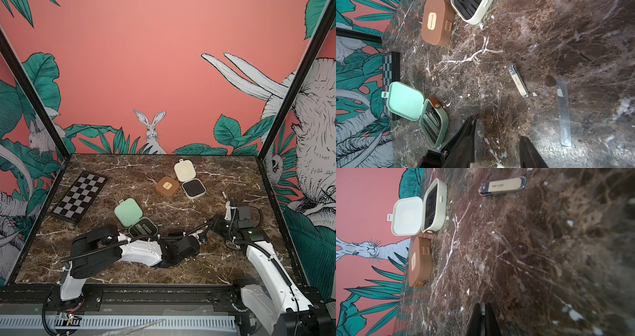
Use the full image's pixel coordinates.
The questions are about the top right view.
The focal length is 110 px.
Query: Is the cream-faced steel nail clipper at column 518, row 80 to the gripper's left or to its right? Answer in JSON.
Result: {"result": "right"}
Query: Robot self-check: advance 20 cm in gripper direction; still short of the cream-faced steel nail clipper at column 518, row 80? Answer in JSON.
Result: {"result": false}
Query: Would a 8 cm advance of the TCP along its approach vector fall short of the brown snap strap at column 435, row 104? Answer in JSON.
Result: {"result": true}
Query: Say whether the arm needs to shift left or right to align with the brown snap strap at column 435, row 104. Answer in JSON.
Result: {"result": "left"}
